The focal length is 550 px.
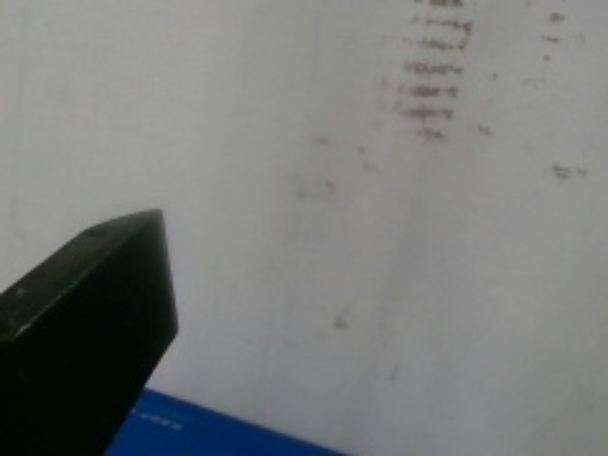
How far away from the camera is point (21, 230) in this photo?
0.37 metres

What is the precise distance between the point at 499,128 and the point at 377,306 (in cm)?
11.5

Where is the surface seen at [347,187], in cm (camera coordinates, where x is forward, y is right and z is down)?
(29.6, 2.4, -2.2)

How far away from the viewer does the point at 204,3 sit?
0.30 metres

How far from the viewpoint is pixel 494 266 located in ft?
0.92

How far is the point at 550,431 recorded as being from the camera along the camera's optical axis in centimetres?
28.5

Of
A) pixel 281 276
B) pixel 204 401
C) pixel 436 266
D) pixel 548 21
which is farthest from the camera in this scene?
pixel 204 401

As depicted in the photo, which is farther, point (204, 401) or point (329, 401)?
point (204, 401)

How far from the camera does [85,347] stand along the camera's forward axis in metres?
0.08

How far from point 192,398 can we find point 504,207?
0.22 m

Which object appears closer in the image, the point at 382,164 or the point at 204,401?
the point at 382,164

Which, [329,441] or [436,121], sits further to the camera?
[329,441]

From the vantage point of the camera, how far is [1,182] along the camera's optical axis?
1.198 ft

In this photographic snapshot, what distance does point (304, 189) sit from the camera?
11.97 inches

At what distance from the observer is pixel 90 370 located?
79 millimetres

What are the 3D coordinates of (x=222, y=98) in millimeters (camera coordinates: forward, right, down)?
(309, -44, -72)

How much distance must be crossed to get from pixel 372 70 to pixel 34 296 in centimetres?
23.6

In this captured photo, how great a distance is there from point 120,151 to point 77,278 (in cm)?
27.4

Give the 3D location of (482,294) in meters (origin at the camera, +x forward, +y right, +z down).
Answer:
(0.284, 0.094, 0.035)

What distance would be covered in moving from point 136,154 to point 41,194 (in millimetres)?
72

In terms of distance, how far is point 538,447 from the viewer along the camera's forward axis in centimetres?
28.9

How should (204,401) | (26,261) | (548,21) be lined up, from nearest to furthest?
(548,21)
(204,401)
(26,261)

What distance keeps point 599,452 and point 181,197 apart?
269 mm
